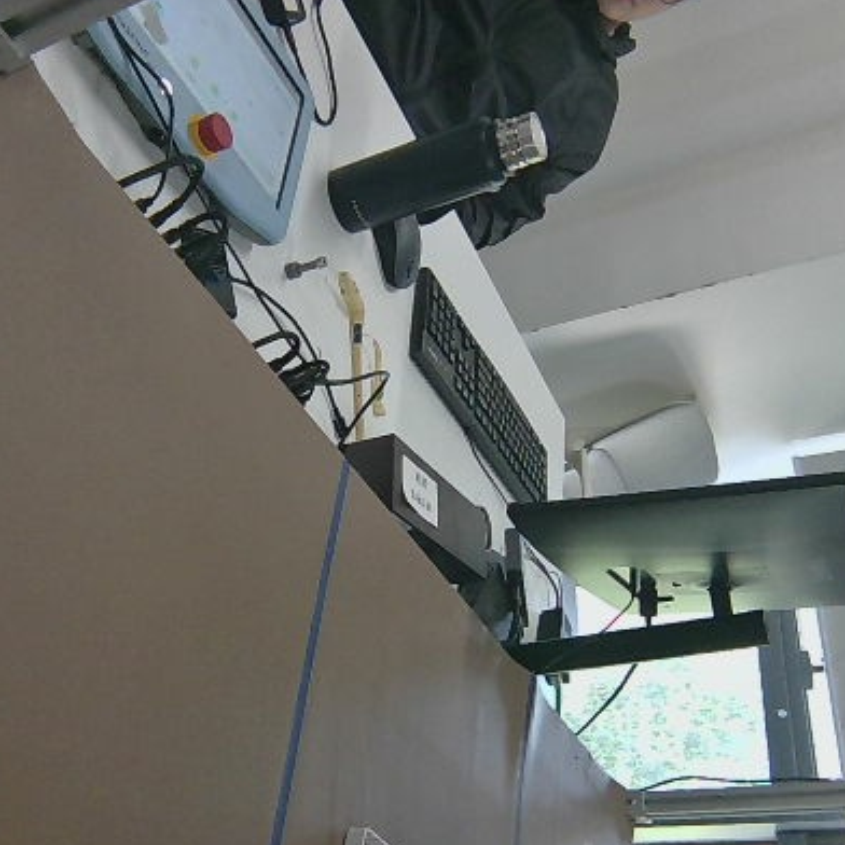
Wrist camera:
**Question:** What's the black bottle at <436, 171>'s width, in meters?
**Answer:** About 0.070 meters.

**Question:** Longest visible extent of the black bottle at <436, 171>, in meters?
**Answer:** About 0.232 meters.

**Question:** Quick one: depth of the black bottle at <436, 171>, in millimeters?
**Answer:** About 1021 millimeters.

